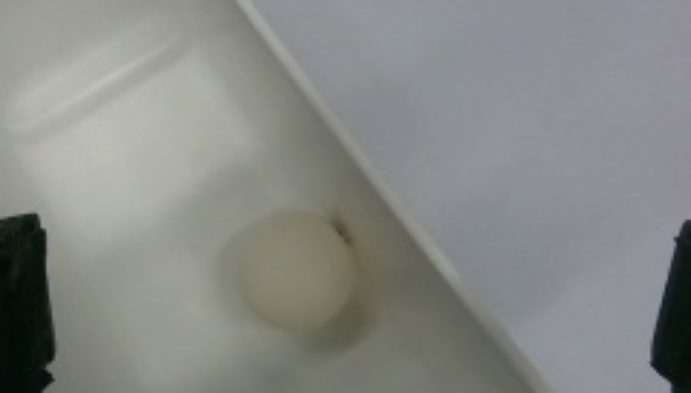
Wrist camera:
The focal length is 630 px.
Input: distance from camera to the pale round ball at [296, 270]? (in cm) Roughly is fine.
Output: 23
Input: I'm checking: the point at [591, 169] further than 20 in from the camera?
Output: Nope.
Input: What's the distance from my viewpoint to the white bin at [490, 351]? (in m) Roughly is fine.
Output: 0.14
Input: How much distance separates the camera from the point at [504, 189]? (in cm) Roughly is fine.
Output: 24
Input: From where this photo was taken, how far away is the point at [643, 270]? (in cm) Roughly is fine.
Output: 23
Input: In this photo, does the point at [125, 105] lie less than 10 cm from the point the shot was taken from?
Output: Nope.
